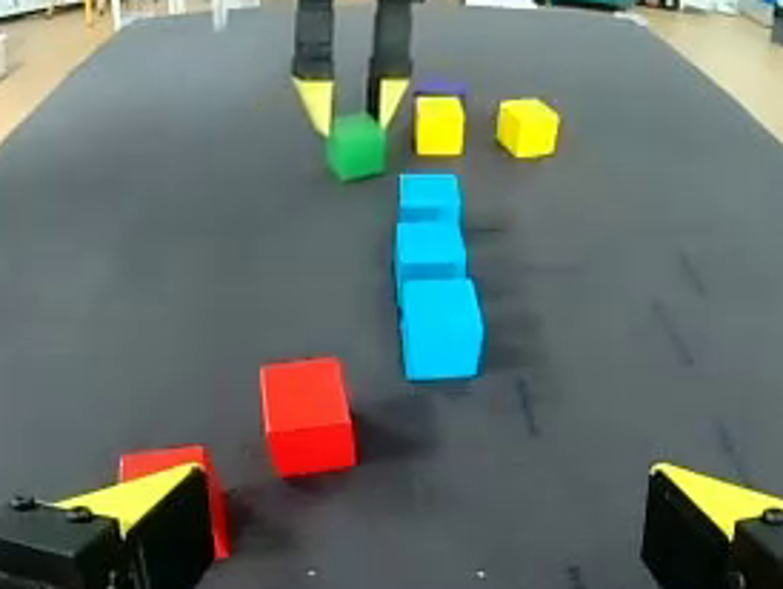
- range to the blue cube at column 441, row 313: 24.2 centimetres
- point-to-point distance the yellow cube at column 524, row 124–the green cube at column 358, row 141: 11.2 centimetres
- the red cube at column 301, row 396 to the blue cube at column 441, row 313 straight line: 6.7 centimetres
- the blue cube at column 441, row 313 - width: 3.2 centimetres
